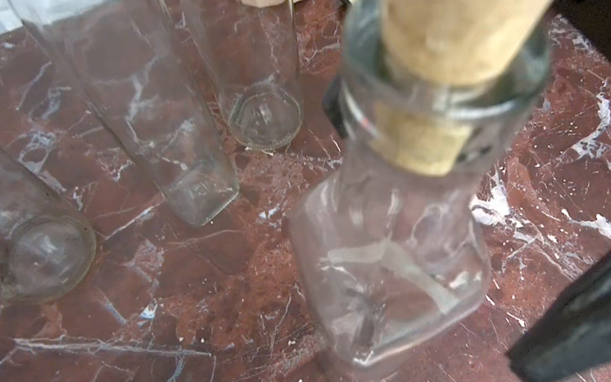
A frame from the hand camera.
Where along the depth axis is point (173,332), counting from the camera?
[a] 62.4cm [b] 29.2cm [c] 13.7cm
b
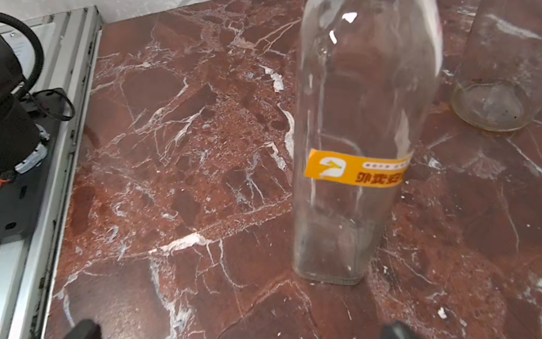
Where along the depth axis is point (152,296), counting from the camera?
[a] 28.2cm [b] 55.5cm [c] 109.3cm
a
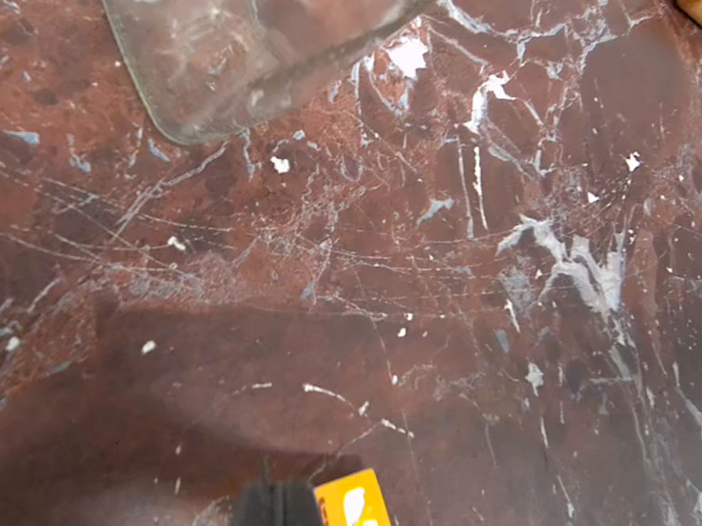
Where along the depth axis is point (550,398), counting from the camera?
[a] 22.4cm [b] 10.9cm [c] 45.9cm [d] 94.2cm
a
